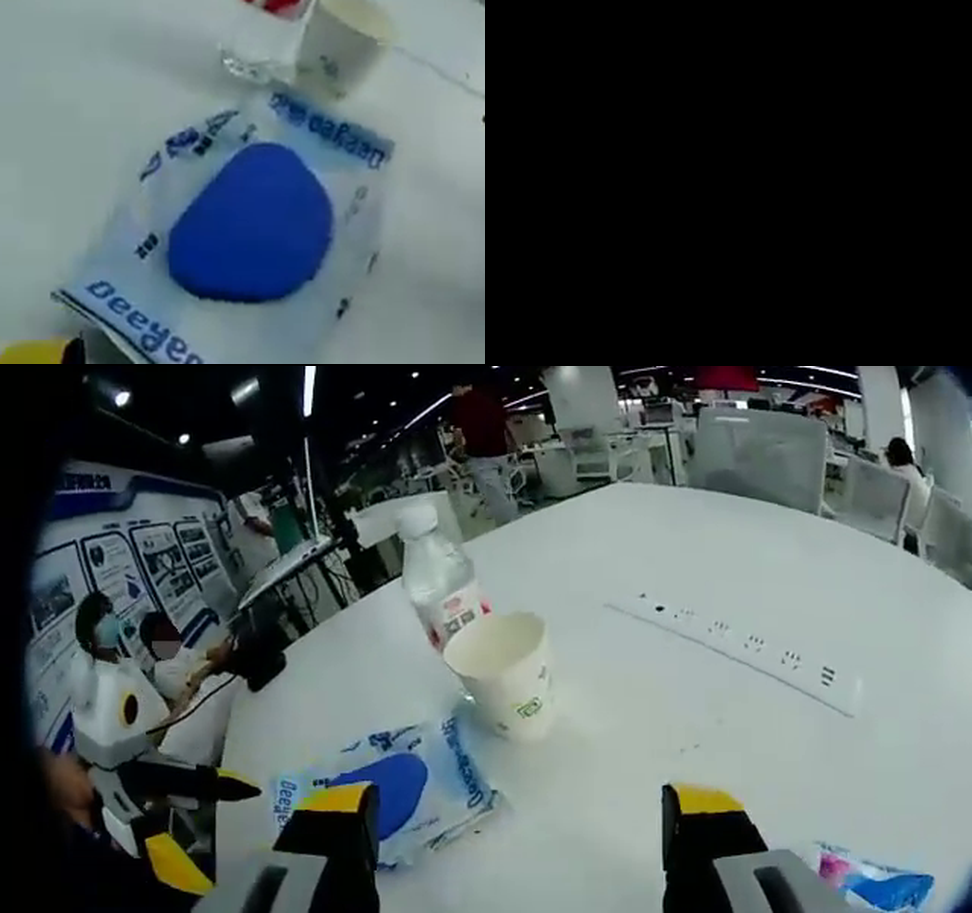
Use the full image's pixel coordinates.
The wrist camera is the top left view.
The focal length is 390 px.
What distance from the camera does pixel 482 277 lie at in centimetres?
24.2

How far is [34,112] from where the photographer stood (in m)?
0.23

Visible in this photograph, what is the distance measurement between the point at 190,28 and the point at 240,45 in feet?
0.22

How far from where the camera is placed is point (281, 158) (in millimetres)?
247

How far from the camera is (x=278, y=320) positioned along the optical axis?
0.18 m

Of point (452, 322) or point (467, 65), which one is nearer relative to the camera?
point (452, 322)

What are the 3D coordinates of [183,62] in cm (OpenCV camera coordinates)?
(-4.9, -9.2, 29.8)

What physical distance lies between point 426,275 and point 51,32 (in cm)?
33.6

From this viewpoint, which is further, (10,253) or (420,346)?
(420,346)

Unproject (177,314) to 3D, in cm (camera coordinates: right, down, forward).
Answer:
(-3.1, 5.8, 16.7)

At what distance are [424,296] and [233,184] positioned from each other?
0.14 m

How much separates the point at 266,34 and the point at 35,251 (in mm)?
209

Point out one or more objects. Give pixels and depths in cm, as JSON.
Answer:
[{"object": "blue-and-white packet", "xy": [240, 253], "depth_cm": 19.9}, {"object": "paper cup", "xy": [344, 41], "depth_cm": 25.5}]

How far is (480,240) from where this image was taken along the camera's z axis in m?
0.26

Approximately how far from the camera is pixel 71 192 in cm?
20.7

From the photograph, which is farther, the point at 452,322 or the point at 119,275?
the point at 452,322

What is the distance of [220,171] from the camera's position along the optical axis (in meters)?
0.23

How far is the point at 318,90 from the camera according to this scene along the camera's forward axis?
0.963ft
